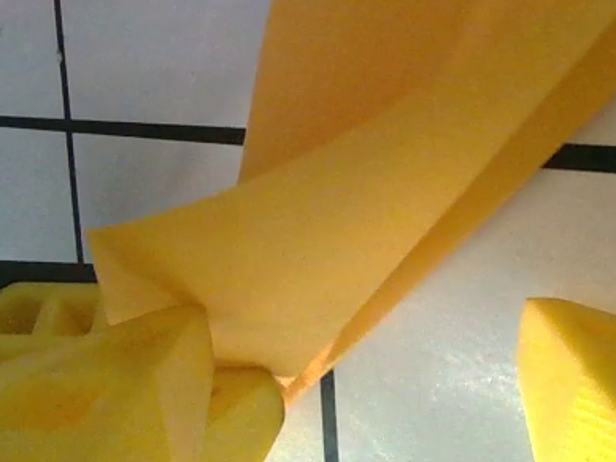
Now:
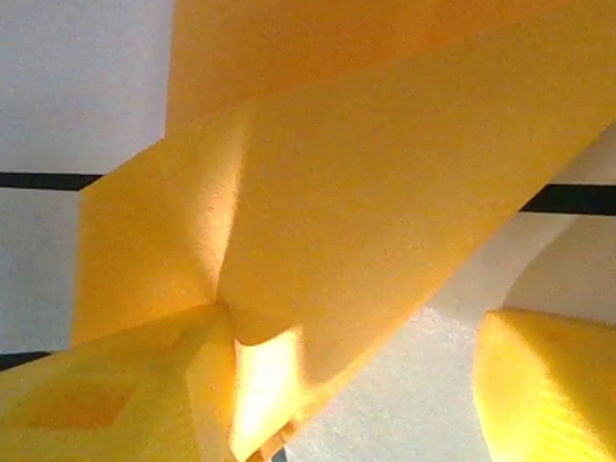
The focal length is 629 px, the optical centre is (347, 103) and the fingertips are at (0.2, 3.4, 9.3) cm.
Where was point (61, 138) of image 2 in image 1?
[170, 94]
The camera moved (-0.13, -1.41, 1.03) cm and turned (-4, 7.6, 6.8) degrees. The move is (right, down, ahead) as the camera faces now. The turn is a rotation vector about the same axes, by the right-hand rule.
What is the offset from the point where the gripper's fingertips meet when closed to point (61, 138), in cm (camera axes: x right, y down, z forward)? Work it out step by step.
Match in image 1: (170, 94)
Lens distortion: small
With the camera's turn undone = (170, 94) rotated by (4, -7.6, -6.8) degrees = (73, 76)
Parallax in y = 76 - 138 = -62 px
Pixels from centre = 76 - 103 = -27 px
Depth = (focal length * move down - pixels from centre * move ahead) / parallax = (629 * (-1.41) - (-27) * 1.03) / (-62) = (-886.89 - (-27.81)) / (-62) = -859.08 / (-62) = 13.9 cm
Right of the camera = (x - centre x) * depth / focal length = (61 - 347) * 13.9 / 629 = -6.3 cm
Down from the camera = (y - centre y) * depth / focal length = (138 - 103) * 13.9 / 629 = 0.8 cm
Offset = (right, down, depth) - fingertips = (-6.3, 0.8, 13.9) - (0.2, 3.4, 9.3) = (-6.5, -2.6, 4.6) cm
Would the fingertips close on that exact spot? no
